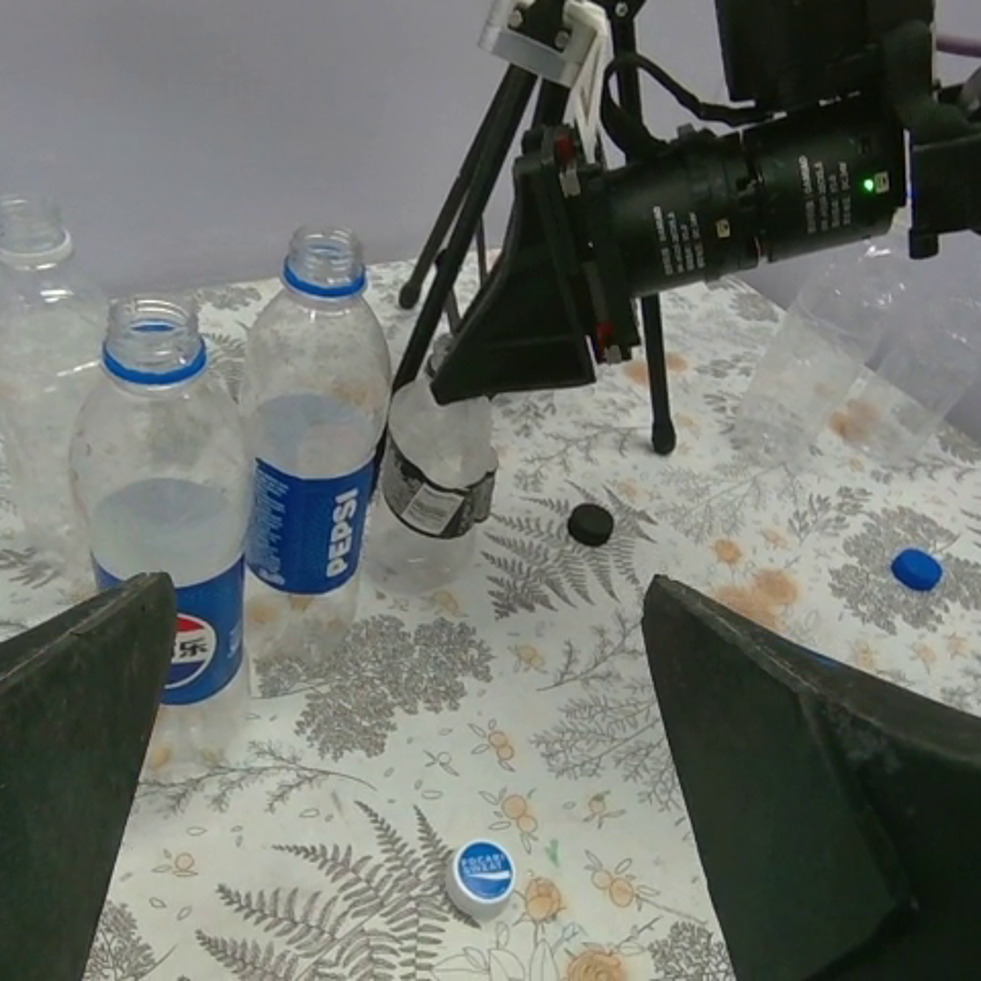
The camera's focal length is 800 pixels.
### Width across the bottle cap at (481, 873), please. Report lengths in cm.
3.0

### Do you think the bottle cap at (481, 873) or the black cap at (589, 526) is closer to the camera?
bottle cap

